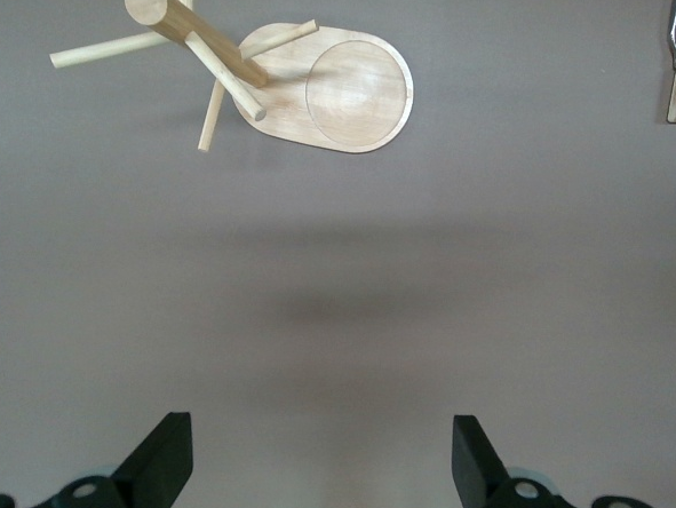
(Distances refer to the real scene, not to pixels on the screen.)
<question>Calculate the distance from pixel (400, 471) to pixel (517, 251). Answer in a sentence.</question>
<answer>The estimated distance from pixel (517, 251) to pixel (400, 471) is 36.9 cm.</answer>
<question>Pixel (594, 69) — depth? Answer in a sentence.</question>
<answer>From the lens, pixel (594, 69) is about 50.5 cm away.</answer>
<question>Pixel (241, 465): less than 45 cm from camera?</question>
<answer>Nope.</answer>
